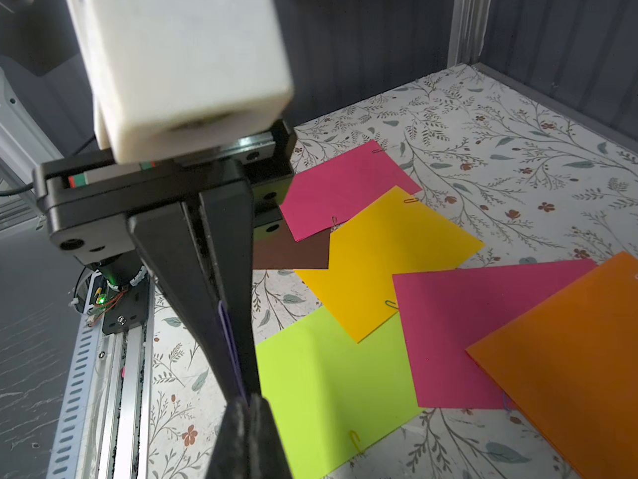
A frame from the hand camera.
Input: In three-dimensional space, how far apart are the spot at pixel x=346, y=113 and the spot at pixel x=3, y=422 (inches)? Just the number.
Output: 30.0
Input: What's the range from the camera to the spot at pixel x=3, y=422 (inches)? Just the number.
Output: 15.1
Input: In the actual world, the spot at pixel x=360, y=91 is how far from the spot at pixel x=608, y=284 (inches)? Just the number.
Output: 21.8
